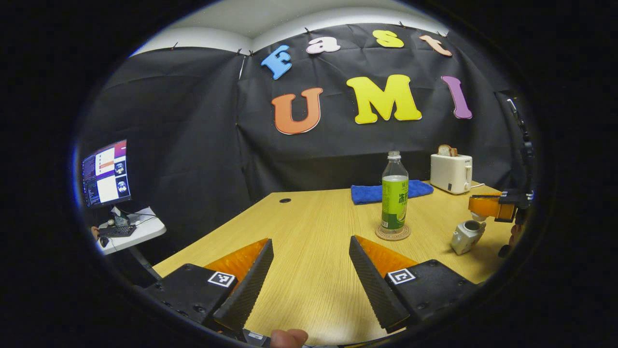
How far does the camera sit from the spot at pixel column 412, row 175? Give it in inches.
24.7 inches.
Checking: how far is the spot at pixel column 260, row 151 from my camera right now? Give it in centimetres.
82.6 centimetres.
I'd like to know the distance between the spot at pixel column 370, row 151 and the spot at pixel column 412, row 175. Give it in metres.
0.255 metres.
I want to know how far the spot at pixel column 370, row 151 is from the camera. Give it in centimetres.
65.0 centimetres.
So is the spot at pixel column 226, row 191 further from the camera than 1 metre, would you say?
No.
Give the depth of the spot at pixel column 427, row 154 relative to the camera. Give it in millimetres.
578 millimetres.
